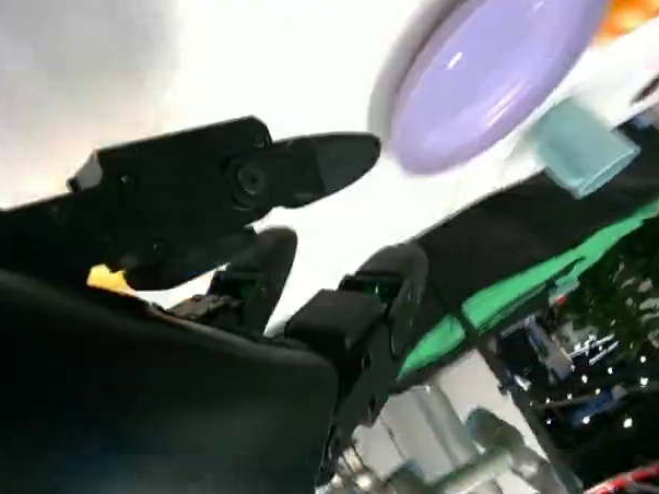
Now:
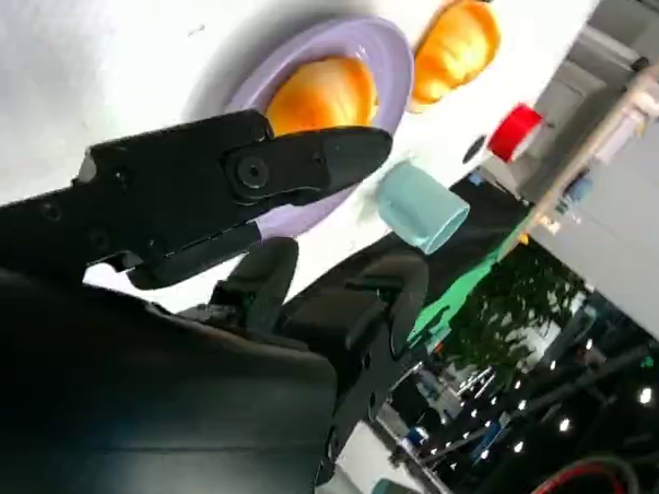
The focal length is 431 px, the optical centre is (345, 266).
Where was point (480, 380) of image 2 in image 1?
[598, 346]
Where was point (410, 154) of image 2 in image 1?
[576, 92]
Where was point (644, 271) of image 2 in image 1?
out of view
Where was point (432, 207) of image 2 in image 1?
[592, 148]
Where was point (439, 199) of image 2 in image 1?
[602, 141]
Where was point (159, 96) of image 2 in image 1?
[376, 32]
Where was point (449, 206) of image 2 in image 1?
[612, 148]
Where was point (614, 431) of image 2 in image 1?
out of view
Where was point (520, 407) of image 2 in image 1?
[642, 382]
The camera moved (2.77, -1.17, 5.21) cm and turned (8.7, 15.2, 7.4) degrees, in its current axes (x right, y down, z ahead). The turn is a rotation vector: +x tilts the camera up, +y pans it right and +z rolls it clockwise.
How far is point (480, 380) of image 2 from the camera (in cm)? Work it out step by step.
Same point in image 1: (598, 346)
Lens distortion: small
Without the rotation = (598, 346) rotated by (-8.7, -15.2, -7.4) degrees = (479, 379)
Disparity in x = 479 - 480 = -1 px, too small to triangulate
Depth by eye ~ 448.8 cm
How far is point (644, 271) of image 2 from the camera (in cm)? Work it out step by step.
Same point in image 1: out of view, so can't triangulate
Depth by eye ~ 233.5 cm
